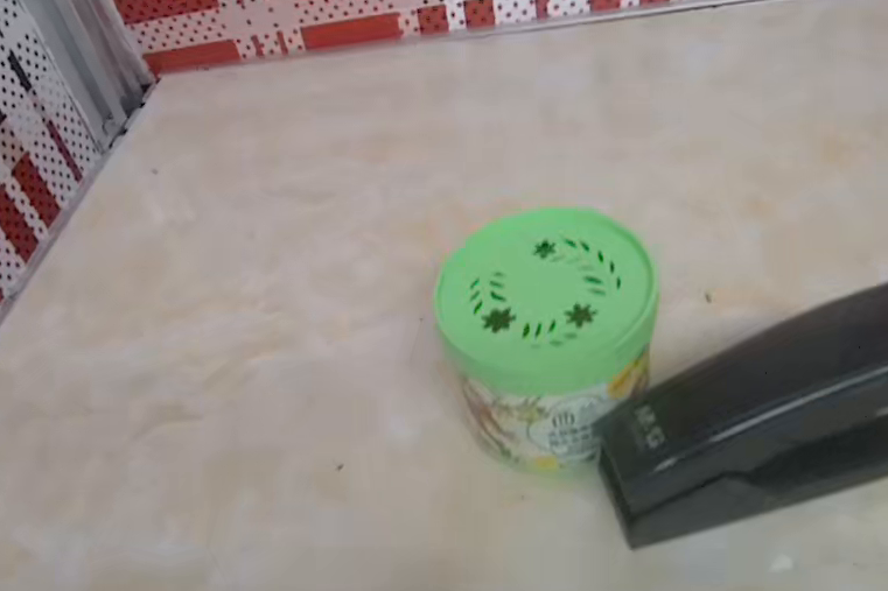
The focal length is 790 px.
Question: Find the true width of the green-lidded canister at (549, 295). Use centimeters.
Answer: 6.0cm.

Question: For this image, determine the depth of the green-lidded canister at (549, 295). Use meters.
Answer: 0.241m.

